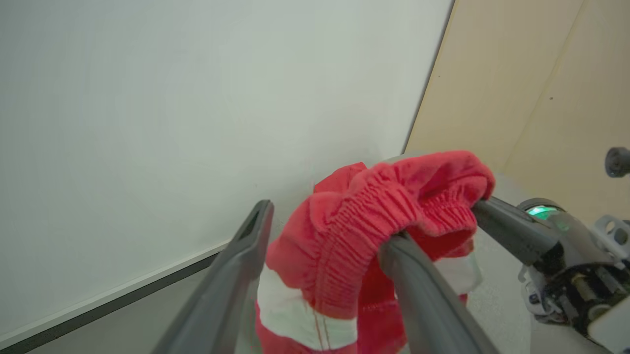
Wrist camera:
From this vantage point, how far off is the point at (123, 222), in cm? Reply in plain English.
The camera is separated from the point at (123, 222) by 52.7 cm.

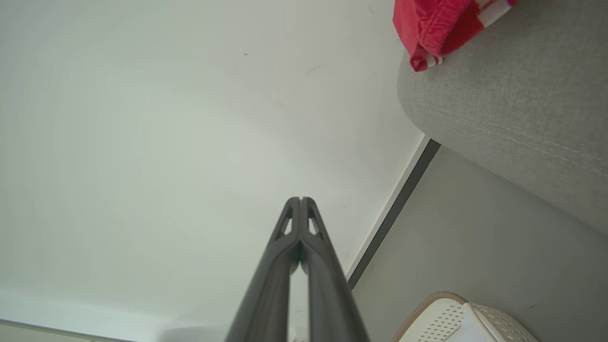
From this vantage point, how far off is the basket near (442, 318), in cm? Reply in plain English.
The camera is separated from the basket near (442, 318) by 42.7 cm.

